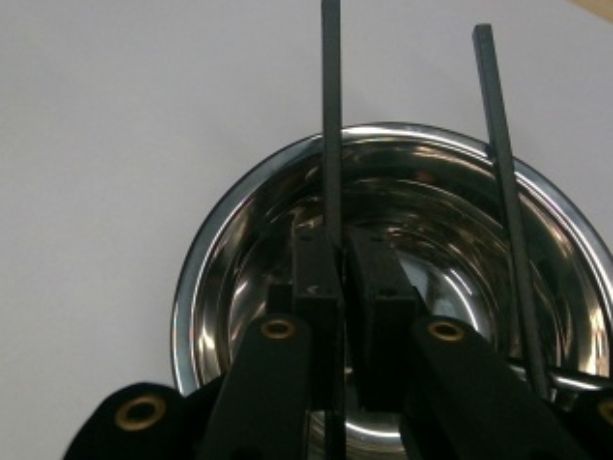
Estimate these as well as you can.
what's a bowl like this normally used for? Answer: Holding or mixing food
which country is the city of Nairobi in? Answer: Nairobi is in Kenya.
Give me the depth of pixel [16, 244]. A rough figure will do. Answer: 20 cm
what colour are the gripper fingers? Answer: The gripper fingers are black.
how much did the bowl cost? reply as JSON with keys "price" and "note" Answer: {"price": null, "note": "can't tell the price from a photo"}
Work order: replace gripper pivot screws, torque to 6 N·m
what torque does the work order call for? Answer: 6 N·m
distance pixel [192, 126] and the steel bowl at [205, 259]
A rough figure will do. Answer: 11 cm
